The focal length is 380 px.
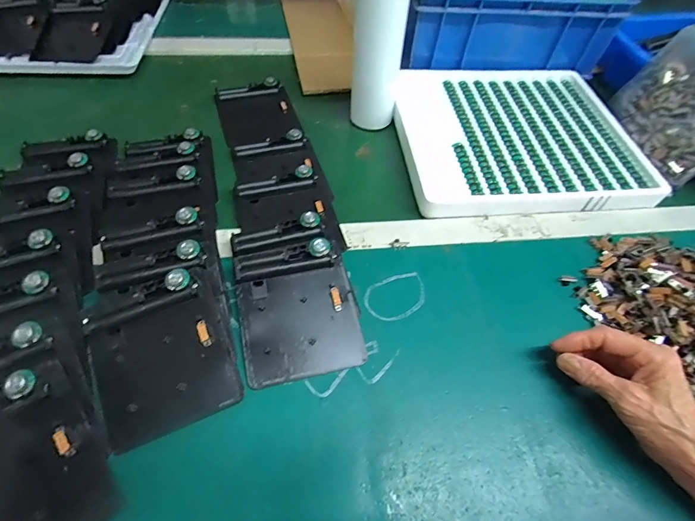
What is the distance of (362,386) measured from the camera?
1.125 feet

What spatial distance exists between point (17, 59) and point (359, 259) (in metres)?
0.639

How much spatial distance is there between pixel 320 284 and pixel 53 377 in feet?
0.760

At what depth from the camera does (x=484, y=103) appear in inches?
22.98

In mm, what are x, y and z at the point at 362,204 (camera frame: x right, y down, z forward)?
(19, -74, 504)

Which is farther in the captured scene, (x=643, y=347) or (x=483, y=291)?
(x=483, y=291)

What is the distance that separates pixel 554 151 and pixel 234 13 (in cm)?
65.3

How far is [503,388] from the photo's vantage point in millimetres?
354

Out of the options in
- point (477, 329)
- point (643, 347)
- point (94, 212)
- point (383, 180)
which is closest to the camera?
point (643, 347)

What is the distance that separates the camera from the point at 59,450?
0.925 feet

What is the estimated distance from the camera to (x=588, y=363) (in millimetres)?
325

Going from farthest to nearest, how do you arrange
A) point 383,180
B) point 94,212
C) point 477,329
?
point 383,180
point 94,212
point 477,329

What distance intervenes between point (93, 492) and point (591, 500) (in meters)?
0.383

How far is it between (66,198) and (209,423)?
297 millimetres

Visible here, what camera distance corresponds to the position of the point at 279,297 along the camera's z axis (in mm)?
375

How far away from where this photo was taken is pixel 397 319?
0.384 metres

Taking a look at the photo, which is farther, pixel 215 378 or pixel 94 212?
pixel 94 212

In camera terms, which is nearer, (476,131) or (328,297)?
(328,297)

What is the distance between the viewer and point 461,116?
1.834 ft

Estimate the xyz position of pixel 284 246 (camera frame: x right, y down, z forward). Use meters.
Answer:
(-0.065, -0.015, 0.396)

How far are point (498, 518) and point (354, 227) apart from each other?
0.997 ft

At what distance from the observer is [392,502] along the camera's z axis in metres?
0.298

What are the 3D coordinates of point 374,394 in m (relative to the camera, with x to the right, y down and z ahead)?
(0.024, 0.120, 0.339)
